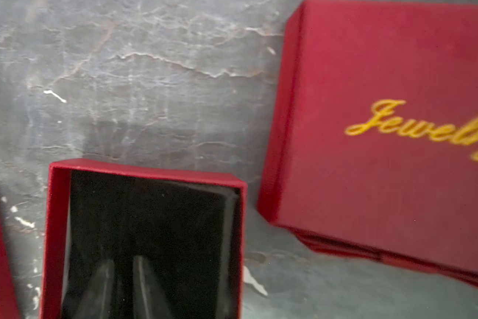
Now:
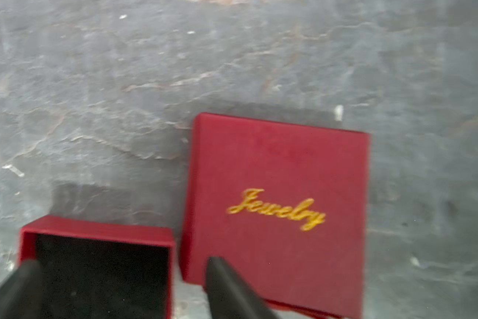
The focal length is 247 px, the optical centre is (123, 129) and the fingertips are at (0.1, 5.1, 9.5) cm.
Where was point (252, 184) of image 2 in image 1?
[389, 94]
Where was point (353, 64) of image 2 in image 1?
out of view
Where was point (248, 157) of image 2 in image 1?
[382, 56]
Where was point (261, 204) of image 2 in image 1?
[402, 122]
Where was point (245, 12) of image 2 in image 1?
out of view
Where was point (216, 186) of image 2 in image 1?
[329, 98]
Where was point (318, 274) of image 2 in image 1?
out of view
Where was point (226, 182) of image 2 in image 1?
[345, 91]
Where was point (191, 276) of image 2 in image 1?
[282, 219]
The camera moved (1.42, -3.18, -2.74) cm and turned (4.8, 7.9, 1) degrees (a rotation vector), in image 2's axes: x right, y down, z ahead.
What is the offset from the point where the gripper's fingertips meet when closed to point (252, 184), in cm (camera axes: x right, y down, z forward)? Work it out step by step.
In image 1: (389, 94)
Lens distortion: small
Without the rotation = (389, 94) rotated by (-4.8, -7.9, -1) degrees = (323, 114)
Shift in x = 323 - 252 = 71 px
Pixels from centre = 323 - 123 = 200 px
Depth = (focal length × move right - pixels from centre × move ahead) / shift = (247 × 1.42 - 200 × (-2.74)) / 71 = (350.74 - (-548)) / 71 = 898.74 / 71 = 12.7 cm
Right of the camera = (x - centre x) × depth / focal length = (252 - 123) × 12.7 / 247 = 6.6 cm
Down from the camera = (y - centre y) × depth / focal length = (184 - 129) × 12.7 / 247 = 2.8 cm
Offset = (right, down, depth) - fingertips = (6.6, 2.8, 12.7) - (0.1, 5.1, 9.5) = (6.5, -2.3, 3.2) cm
Would the fingertips close on that exact spot? no
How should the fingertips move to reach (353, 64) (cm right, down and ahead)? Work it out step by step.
In image 1: out of view, so can't triangulate
Depth by eye ≈ 14.7 cm
Right of the camera ≈ 13.7 cm
Down from the camera ≈ -3.6 cm
Offset = (right, down, depth) - fingertips = (13.7, -3.6, 14.7) - (0.1, 5.1, 9.5) = (13.6, -8.7, 5.2) cm
Would the fingertips close on that exact spot? no
